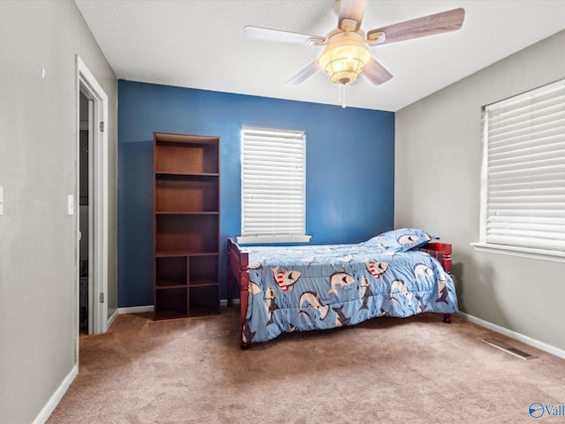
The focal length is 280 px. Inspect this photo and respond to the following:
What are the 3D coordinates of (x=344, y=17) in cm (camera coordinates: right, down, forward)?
(37, -119, 174)

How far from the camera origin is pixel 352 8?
1.67 meters

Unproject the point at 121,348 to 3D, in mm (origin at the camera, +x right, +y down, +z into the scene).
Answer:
(-1326, 1120, 2256)

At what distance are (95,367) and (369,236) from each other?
3384 millimetres

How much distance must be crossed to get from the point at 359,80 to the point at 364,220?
182cm

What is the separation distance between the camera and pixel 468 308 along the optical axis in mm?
3078

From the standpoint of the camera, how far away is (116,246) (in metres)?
3.01

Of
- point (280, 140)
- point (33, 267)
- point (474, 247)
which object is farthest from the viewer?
point (280, 140)

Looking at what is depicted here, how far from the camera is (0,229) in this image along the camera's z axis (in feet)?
3.74

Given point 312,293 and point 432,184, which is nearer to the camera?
point 312,293

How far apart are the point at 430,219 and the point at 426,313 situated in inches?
43.6

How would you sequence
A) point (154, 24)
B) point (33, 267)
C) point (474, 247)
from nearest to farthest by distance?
point (33, 267) < point (154, 24) < point (474, 247)

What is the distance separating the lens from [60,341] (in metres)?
1.66

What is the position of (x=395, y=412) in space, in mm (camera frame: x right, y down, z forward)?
(630, 1124, 1601)

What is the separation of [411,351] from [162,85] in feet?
11.9

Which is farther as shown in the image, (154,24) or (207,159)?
(207,159)

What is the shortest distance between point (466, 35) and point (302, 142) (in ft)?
6.28

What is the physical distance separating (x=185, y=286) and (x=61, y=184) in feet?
5.14

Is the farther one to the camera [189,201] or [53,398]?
[189,201]

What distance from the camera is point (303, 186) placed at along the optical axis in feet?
12.2

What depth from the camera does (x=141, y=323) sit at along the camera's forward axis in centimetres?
277

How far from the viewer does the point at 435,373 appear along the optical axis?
200 centimetres

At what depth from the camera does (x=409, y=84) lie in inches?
128
